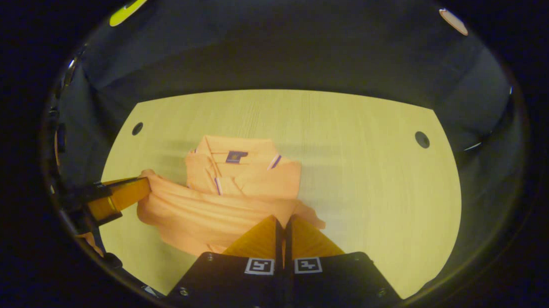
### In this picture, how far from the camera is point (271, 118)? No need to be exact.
0.35 meters

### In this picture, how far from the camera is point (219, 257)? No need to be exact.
0.07 meters

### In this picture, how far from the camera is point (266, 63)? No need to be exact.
0.34 meters

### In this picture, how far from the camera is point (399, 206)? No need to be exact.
0.23 meters

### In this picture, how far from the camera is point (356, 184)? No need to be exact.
0.27 meters

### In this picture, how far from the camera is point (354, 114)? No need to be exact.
0.35 meters

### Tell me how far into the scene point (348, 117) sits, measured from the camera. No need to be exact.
0.35 meters

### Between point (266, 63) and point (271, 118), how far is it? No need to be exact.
0.16 meters

